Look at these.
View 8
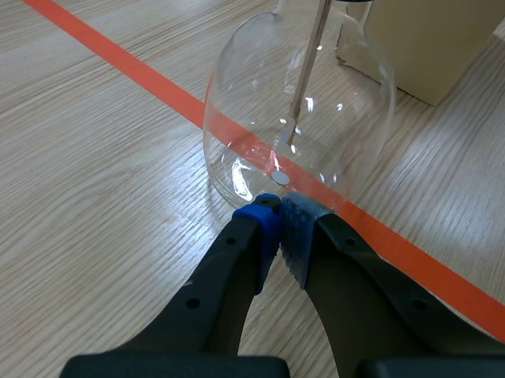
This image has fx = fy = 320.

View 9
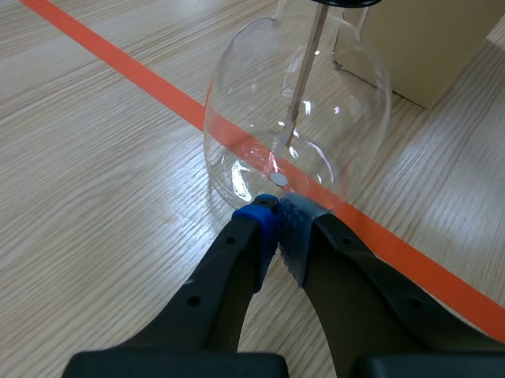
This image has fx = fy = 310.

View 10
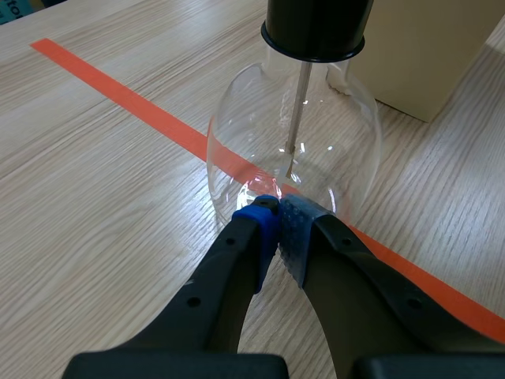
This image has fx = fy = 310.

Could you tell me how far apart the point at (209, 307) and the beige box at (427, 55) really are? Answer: ~24.9 centimeters.
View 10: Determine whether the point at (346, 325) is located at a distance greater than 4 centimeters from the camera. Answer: Yes.
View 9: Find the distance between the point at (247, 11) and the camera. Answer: ~32.1 centimeters.
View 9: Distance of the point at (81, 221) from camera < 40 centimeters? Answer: Yes.
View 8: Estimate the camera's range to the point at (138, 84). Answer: ~24.3 centimeters.
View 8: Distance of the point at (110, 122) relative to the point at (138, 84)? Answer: ~4.4 centimeters.
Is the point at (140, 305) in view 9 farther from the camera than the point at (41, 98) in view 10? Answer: No.
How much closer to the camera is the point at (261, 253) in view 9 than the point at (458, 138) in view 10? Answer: 14.2 centimeters.
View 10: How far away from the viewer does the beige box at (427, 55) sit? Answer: ~22.9 centimeters.
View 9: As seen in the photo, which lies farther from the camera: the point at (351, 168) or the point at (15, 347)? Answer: The point at (351, 168).
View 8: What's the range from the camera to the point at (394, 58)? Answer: ~25.6 centimeters.
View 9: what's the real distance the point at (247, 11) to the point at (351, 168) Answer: ~21.9 centimeters.
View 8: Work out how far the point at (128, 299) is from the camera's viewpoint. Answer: ~15.4 centimeters.
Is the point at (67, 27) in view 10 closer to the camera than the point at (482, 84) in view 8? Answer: No.
